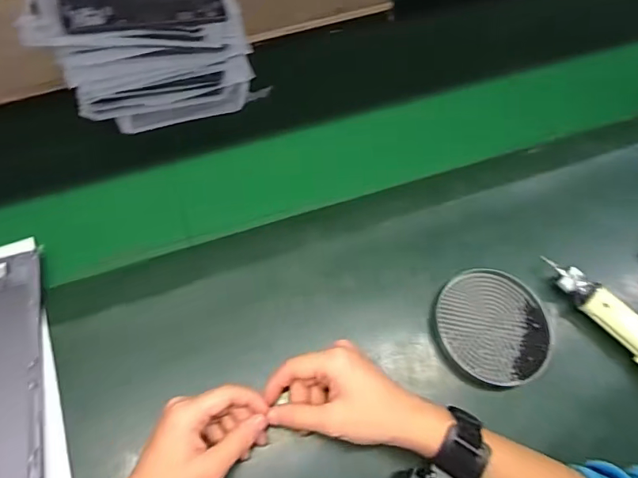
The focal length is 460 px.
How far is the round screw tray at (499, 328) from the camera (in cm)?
48.0
